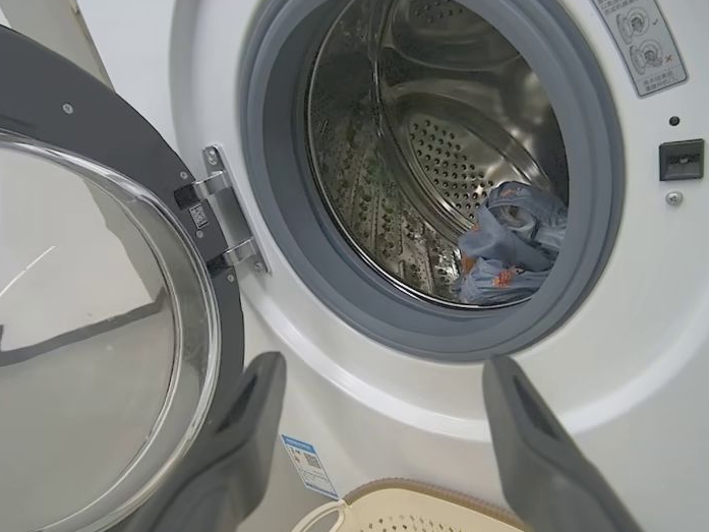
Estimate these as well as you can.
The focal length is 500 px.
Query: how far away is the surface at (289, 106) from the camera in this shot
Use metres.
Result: approx. 0.464 metres
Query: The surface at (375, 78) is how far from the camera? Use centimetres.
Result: approx. 68.8 centimetres
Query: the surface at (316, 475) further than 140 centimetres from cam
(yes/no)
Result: no
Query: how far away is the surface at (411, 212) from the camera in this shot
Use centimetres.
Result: approx. 73.4 centimetres
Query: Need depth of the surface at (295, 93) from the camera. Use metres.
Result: approx. 0.462 metres
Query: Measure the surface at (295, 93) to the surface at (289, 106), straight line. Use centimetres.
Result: approx. 1.3 centimetres
